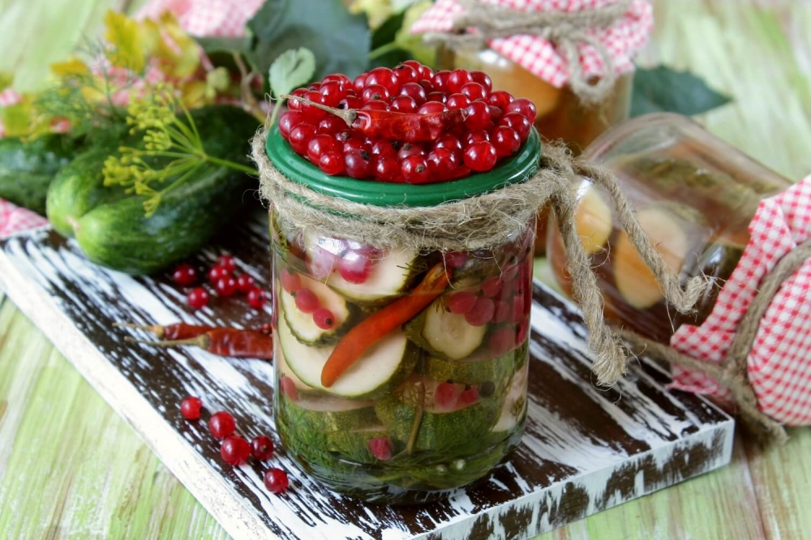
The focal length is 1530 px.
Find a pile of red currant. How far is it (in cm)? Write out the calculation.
Pixel: (408, 96)
Opposite edges: (279, 126), (534, 118)
Span in the image = √((534 - 279)² + (126 - 118)²) = 255 px
Real span ≈ 7.9 cm
Depth = focal length · real span / span in the image = 1530 · 7.9 / 255 = 47.4 cm
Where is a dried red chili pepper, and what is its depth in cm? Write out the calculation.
Pixel: (395, 122)
Opposite edges: (280, 96), (461, 122)
Span in the image = √((461 - 280)² + (122 - 96)²) = 183 px
Real span ≈ 5.5 cm
Depth = focal length · real span / span in the image = 1530 · 5.5 / 183 = 46.0 cm
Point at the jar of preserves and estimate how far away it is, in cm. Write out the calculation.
Pixel: (405, 343)
Opposite edges: (392, 184), (405, 502)
Span in the image = √((405 - 392)² + (502 - 184)²) = 318 px
Real span ≈ 10.1 cm
Depth = focal length · real span / span in the image = 1530 · 10.1 / 318 = 48.6 cm
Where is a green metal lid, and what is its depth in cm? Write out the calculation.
Pixel: (396, 190)
Opposite edges: (276, 168), (534, 173)
Span in the image = √((534 - 276)² + (173 - 168)²) = 258 px
Real span ≈ 7.8 cm
Depth = focal length · real span / span in the image = 1530 · 7.8 / 258 = 46.3 cm
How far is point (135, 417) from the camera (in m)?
0.57
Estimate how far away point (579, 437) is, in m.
0.55
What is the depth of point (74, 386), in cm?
60.7
